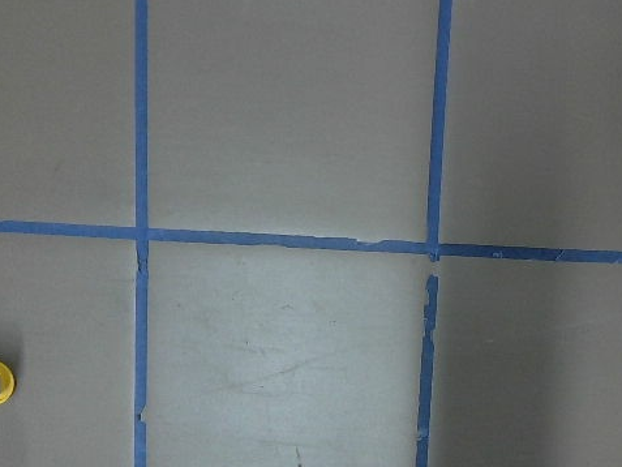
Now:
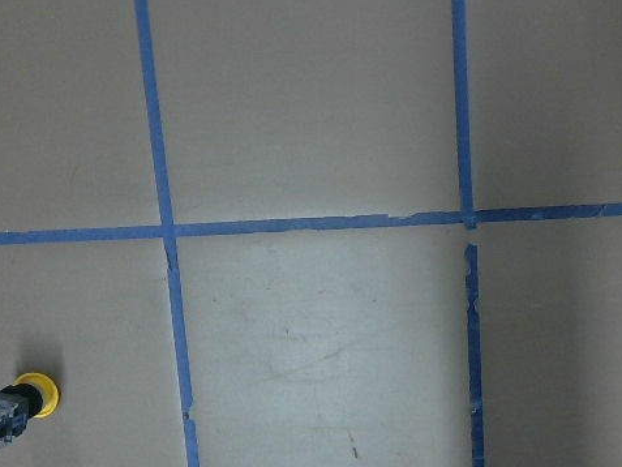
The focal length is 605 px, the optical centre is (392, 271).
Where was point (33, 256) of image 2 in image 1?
[6, 245]
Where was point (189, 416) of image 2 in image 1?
[141, 418]
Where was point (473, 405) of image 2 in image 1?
[420, 432]
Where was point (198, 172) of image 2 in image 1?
[177, 180]
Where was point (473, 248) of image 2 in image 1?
[434, 279]
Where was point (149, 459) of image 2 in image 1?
[96, 457]
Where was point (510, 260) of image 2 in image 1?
[469, 294]
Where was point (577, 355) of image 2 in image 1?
[524, 393]
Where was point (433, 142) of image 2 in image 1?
[405, 175]
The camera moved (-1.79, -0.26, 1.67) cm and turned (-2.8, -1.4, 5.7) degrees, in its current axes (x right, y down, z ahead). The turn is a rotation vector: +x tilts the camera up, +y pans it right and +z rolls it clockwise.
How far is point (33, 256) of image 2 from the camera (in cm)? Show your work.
In image 1: (6, 245)
Lens distortion: small
Without the rotation = (6, 245) rotated by (2.8, 1.4, -5.7) degrees = (24, 253)
Parallax in x = 24 - 33 = -9 px, too small to triangulate
Depth by eye ≈ 49.4 cm
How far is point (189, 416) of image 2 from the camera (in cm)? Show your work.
In image 1: (141, 418)
Lens distortion: small
Without the rotation = (141, 418) rotated by (2.8, 1.4, -5.7) degrees = (175, 409)
Parallax in x = 175 - 189 = -14 px
Pixels from centre = 175 - 392 = -217 px
Depth = (focal length * move right - pixels from centre * move ahead) / parallax = (605 * (-1.79) - (-217) * 1.67) / (-14) = (-1082.95 - (-362.39)) / (-14) = -720.56 / (-14) = 51.5 cm
